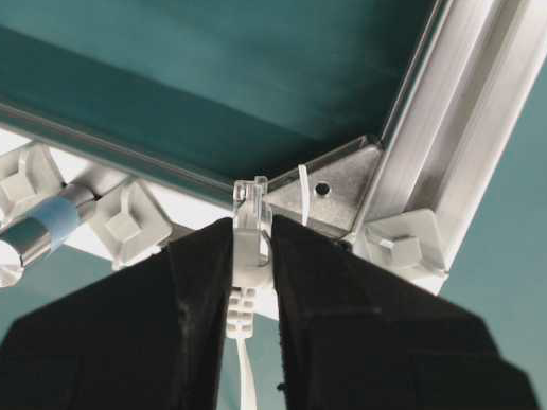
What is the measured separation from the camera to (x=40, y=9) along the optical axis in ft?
0.721

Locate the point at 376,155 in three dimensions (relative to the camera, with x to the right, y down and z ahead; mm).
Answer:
(29, -14, 193)

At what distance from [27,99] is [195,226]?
7.7cm

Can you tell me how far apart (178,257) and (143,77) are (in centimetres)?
12.6

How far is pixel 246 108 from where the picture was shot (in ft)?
0.730

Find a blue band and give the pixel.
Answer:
(56, 217)

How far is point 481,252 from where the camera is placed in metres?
0.227

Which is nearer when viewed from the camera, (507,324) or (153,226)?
(153,226)

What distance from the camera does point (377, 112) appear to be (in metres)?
0.220

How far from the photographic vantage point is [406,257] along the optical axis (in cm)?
18.9

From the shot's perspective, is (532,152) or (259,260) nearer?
(259,260)

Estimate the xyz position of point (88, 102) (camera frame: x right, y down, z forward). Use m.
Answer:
(-0.061, -0.034, 0.226)

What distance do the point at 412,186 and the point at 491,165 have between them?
0.022 m

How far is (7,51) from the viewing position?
0.735 ft

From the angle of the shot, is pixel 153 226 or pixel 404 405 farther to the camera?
pixel 153 226

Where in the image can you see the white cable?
(247, 394)

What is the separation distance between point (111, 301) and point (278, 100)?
0.460 ft

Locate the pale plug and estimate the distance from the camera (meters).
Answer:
(250, 218), 0.159 meters

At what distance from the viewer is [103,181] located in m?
0.198

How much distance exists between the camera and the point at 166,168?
0.212m
